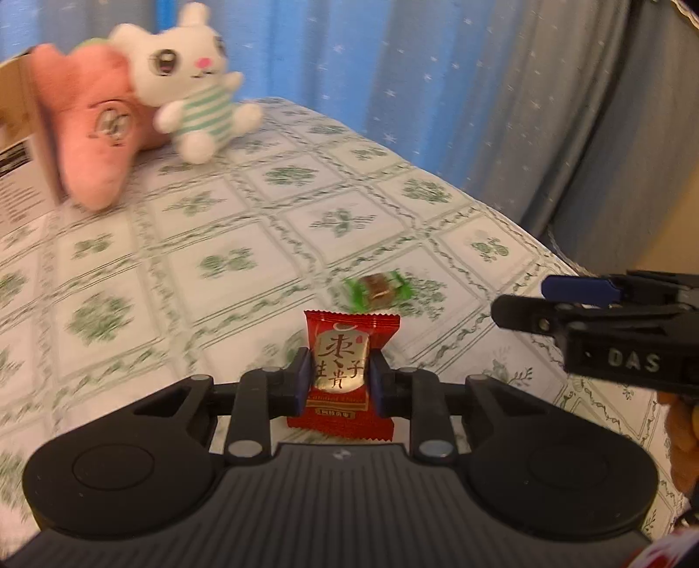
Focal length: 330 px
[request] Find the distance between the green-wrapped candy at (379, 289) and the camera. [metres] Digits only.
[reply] 0.206
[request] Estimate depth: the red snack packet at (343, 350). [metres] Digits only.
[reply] 0.146
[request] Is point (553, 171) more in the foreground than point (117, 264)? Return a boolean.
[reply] false
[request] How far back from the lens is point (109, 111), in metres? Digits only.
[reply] 0.240
